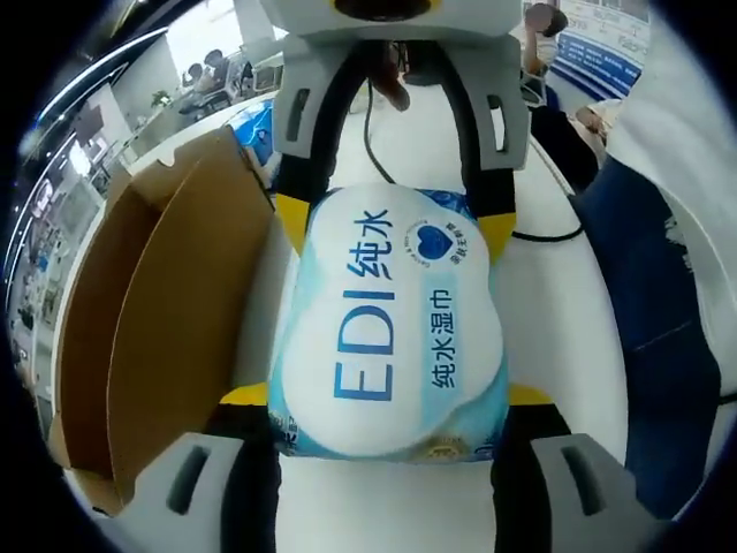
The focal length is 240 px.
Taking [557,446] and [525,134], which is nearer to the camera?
[557,446]

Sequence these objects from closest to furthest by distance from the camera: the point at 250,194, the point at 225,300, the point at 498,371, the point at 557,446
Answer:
the point at 557,446
the point at 498,371
the point at 225,300
the point at 250,194

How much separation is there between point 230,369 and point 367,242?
0.436 ft

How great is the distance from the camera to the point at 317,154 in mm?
102

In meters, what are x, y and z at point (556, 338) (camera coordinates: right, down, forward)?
(0.123, 0.041, 0.136)

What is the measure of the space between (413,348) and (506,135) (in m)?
0.097

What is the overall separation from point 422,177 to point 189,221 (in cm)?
20.0

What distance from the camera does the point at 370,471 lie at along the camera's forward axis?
0.110 m

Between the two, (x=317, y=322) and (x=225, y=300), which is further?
(x=225, y=300)

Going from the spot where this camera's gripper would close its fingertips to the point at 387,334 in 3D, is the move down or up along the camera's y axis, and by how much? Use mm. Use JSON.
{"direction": "up", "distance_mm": 32}

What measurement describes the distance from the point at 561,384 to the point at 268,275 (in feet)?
0.765

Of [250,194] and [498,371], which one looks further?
[250,194]

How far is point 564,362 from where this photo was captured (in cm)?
12.6

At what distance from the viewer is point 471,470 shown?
0.340 ft

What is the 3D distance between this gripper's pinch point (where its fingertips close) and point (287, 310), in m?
0.084

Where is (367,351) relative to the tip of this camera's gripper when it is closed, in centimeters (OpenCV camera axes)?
(-0.2, -2.7, -4.7)

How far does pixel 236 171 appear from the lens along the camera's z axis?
13.9 cm

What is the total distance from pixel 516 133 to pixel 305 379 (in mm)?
129

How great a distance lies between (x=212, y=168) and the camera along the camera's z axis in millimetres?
113

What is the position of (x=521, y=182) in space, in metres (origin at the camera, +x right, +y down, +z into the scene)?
(0.145, -0.102, 0.211)

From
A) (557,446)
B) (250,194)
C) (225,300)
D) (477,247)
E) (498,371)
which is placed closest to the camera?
(557,446)

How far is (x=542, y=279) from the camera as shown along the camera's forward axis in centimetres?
15.8

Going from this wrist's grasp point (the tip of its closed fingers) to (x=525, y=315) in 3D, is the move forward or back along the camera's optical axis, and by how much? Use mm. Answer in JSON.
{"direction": "forward", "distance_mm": 23}

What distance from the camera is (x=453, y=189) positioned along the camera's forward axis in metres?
0.210

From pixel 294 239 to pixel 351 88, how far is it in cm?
8.9

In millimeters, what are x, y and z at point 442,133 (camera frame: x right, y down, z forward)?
(77, -189, 265)

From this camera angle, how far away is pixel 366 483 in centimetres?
10.6
